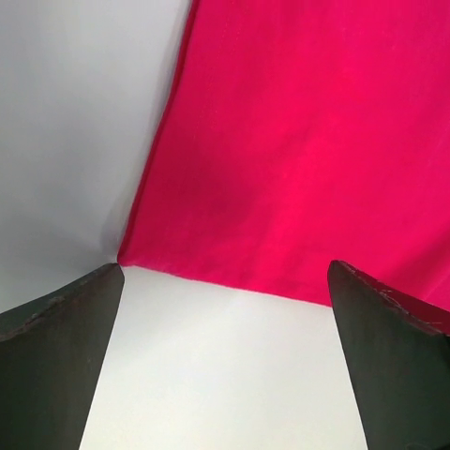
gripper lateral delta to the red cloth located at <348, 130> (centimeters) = 7.0 right
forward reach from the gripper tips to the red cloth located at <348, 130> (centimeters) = 8.4
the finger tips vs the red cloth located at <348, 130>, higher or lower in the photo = lower
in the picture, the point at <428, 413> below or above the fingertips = below
